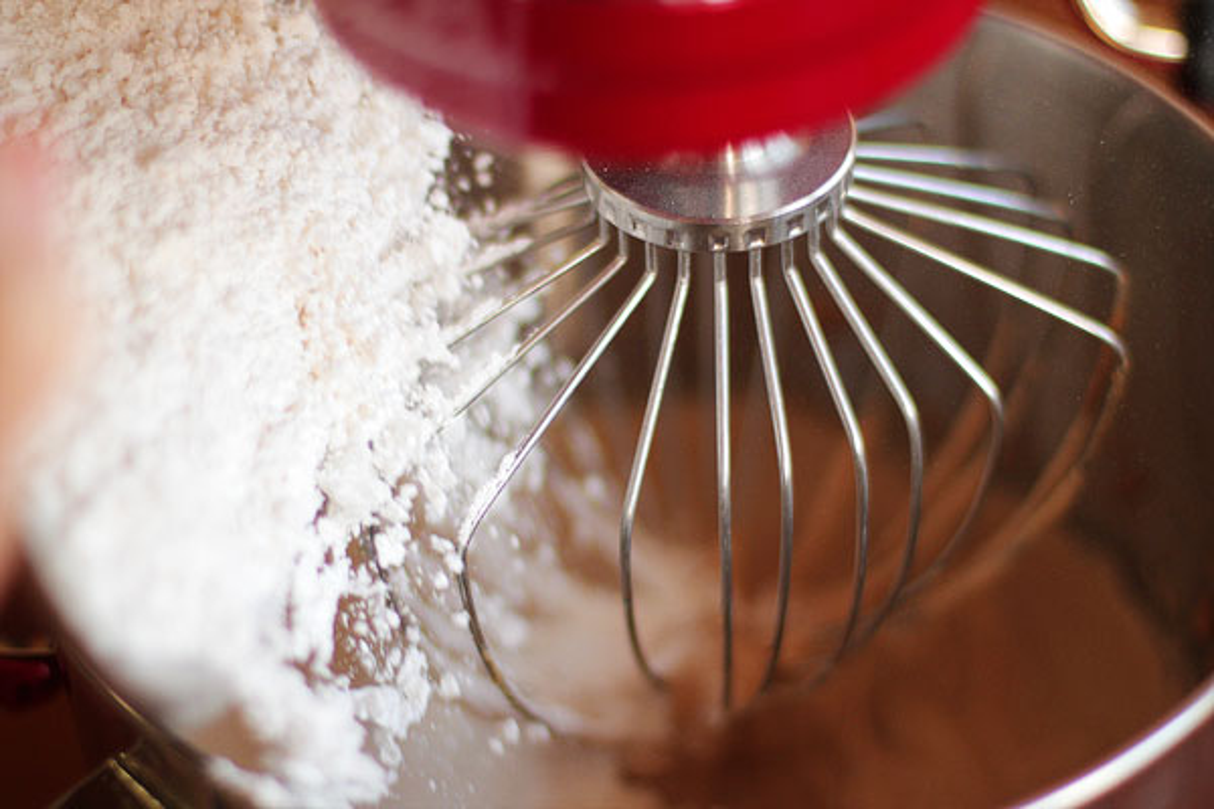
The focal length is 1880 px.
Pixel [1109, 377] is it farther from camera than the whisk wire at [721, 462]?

Yes

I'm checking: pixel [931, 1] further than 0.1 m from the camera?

Yes

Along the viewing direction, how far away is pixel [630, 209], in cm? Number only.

34.1

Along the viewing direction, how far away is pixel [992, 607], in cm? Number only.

44.6

